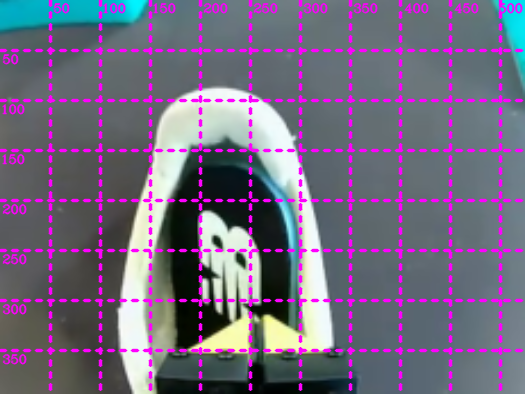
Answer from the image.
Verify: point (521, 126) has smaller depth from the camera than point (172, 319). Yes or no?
no
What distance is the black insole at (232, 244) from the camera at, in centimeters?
12.3 centimetres
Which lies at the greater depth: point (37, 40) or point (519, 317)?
point (37, 40)
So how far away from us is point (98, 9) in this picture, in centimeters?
22.4 centimetres
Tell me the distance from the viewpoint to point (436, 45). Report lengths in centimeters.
26.5 centimetres
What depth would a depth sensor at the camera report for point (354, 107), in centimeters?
23.7 centimetres
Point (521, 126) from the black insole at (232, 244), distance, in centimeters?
32.1 centimetres
